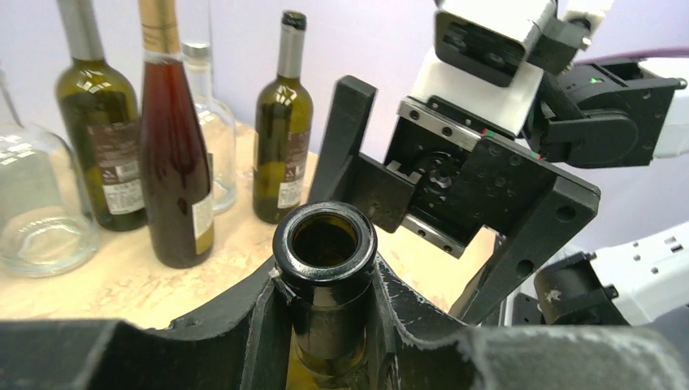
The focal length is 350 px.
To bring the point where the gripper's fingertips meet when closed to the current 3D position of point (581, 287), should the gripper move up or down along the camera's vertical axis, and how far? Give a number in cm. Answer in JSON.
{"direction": "down", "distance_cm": 6.7}

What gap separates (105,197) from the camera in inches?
16.91

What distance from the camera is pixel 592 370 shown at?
0.102ft

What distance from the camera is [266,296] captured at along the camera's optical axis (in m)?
0.092

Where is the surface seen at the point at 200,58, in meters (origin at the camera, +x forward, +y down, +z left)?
(0.416, -0.165, 0.178)

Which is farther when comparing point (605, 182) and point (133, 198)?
point (605, 182)

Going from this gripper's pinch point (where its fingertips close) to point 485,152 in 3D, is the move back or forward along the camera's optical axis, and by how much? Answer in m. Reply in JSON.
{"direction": "forward", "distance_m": 0.030}

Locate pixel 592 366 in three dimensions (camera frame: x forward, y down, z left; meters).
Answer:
(0.031, 0.015, -0.022)

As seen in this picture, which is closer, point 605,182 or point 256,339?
point 256,339

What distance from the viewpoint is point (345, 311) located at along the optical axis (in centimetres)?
10.6

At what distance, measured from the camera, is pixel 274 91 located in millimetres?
431

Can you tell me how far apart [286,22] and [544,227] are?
349 mm

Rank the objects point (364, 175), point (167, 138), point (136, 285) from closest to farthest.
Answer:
point (364, 175) → point (167, 138) → point (136, 285)

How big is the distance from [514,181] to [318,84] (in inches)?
23.46

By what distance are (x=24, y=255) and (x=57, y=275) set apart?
0.041 meters

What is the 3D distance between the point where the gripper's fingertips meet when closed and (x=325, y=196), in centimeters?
5.8

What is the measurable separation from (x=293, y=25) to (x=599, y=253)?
0.403 metres

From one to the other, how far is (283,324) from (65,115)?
406mm

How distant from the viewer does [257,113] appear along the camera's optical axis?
1.499 feet

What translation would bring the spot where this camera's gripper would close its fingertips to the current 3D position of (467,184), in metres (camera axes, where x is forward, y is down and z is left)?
(0.045, -0.031, -0.073)

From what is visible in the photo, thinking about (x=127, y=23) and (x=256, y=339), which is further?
(x=127, y=23)

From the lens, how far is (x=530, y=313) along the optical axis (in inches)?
19.24

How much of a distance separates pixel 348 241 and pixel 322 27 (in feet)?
2.094

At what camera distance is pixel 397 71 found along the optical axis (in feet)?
2.072

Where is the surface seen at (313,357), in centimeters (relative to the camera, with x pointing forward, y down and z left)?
(13.3, 6.1, 1.4)

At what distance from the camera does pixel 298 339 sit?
0.416 ft

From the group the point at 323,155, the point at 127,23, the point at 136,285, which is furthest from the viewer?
the point at 127,23
